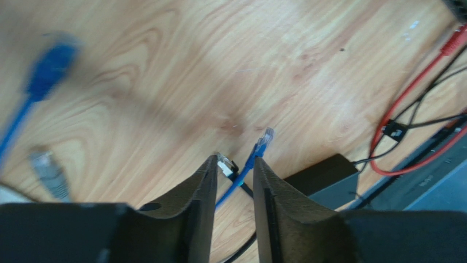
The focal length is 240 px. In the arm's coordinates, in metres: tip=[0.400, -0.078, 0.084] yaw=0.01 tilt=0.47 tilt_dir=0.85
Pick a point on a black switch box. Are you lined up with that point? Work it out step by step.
Black switch box: pixel (326, 181)
Where the gripper would land: (210, 115)
Gap right in the picture ≈ 0.128 m
Gap up in the picture ≈ -0.094 m
Picture right, in the arm's axes = (cos(yaw), sin(yaw)) = (cos(0.01), sin(0.01)) = (1.000, 0.010)
Picture up, in the arm's axes = (-sin(yaw), cos(yaw)) = (-0.010, 1.000)
Move = gap right · picture right + gap up · picture up = 0.128 · (1.000, 0.010) + (-0.094) · (-0.010, 1.000) = (0.129, -0.093) m
New position = tip + move = (0.400, -0.078) + (0.129, -0.093) = (0.529, -0.171) m
Distance to move = √(0.129² + (-0.093)²) = 0.159 m
Lined up (within 0.02 m)? 0.159 ≥ 0.02, so no
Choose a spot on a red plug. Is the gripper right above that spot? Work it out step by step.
Red plug: pixel (453, 41)
Where the gripper would land: (210, 115)
Gap right in the picture ≈ 0.261 m
Gap up in the picture ≈ 0.051 m
Picture right, in the arm's axes = (cos(yaw), sin(yaw)) = (cos(0.01), sin(0.01)) = (1.000, 0.010)
Picture up, in the arm's axes = (-sin(yaw), cos(yaw)) = (-0.010, 1.000)
Move = gap right · picture right + gap up · picture up = 0.261 · (1.000, 0.010) + 0.051 · (-0.010, 1.000) = (0.260, 0.054) m
New position = tip + move = (0.400, -0.078) + (0.260, 0.054) = (0.660, -0.024) m
Distance to move = √(0.260² + 0.054²) = 0.266 m
Lined up (within 0.02 m)? 0.266 ≥ 0.02, so no
